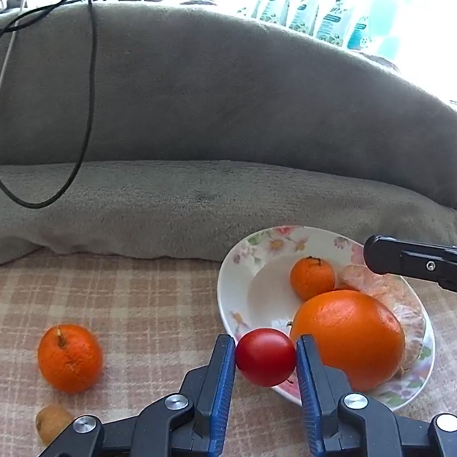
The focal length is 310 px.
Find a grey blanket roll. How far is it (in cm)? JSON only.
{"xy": [171, 202], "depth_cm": 21.6}
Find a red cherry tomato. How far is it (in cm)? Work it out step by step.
Location: (265, 356)
Edges: (264, 327), (267, 387)
Apparent size = √((267 - 264)² + (387 - 327)²) = 60 px
Real size ≈ 2.4 cm
Depth = focal length · real size / apparent size = 310 · 2.4 / 60 = 12.4 cm
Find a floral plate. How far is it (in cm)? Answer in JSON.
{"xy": [244, 282], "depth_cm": 22.7}
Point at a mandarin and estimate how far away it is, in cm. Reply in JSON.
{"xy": [70, 357], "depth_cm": 13.7}
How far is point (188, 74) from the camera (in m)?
0.193
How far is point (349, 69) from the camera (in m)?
0.223
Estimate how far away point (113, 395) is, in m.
0.157
